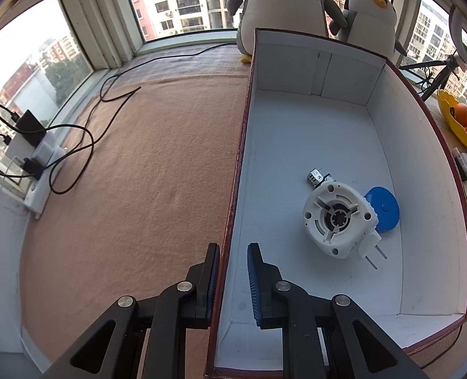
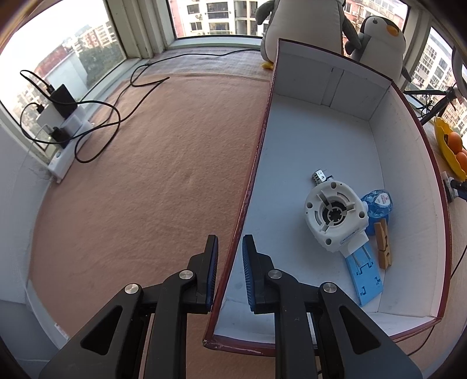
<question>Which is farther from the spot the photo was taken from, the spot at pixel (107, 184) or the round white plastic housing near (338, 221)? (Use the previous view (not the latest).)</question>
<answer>spot at pixel (107, 184)</answer>
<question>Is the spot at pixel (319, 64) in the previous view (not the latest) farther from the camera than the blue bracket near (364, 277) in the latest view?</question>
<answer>Yes</answer>
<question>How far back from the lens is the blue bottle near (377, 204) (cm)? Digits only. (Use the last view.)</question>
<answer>14.3</answer>
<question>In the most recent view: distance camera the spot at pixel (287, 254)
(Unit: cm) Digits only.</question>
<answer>16.1</answer>
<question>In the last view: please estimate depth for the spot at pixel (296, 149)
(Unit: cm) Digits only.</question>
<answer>20.9</answer>
